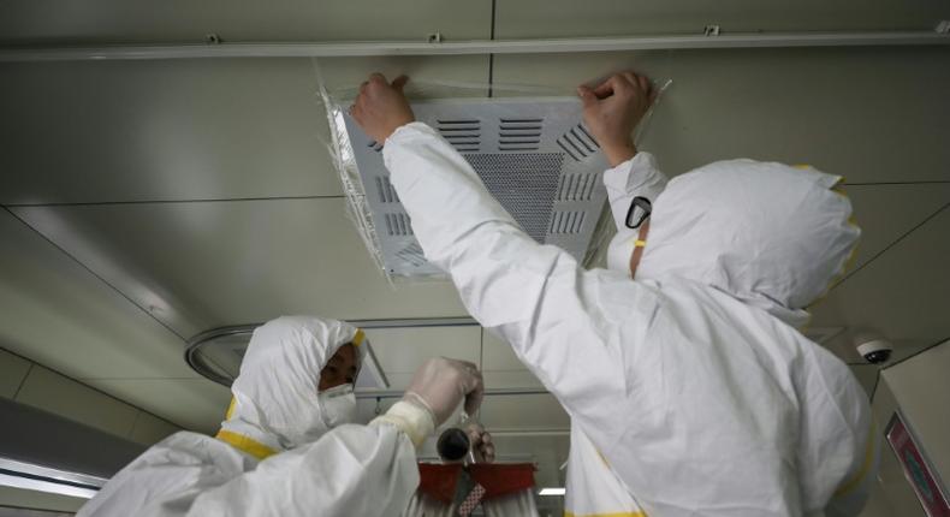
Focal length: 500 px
How far does the camera sit from the elastic cuff at <408, 421> (mm)? A rough figure will do. Use a full sentence.
The distance from the camera to the elastic cuff at <408, 421> is 757mm.

need width of the white latex glove at <435, 397>
Answer in mm. A rough figure will do. Use a full sentence.
In reality, the white latex glove at <435, 397> is 93mm wide.

What would the elastic cuff at <408, 421> measure tip to tip (mm)? A rough figure will do. Use a full sentence.
Measured along its longest side, the elastic cuff at <408, 421> is about 86mm.

